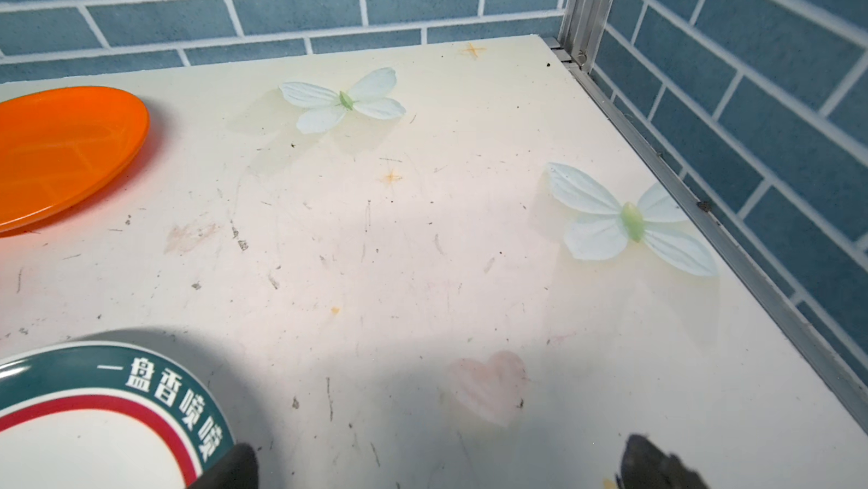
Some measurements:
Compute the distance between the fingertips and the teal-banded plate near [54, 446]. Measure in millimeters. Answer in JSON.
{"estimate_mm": 173}
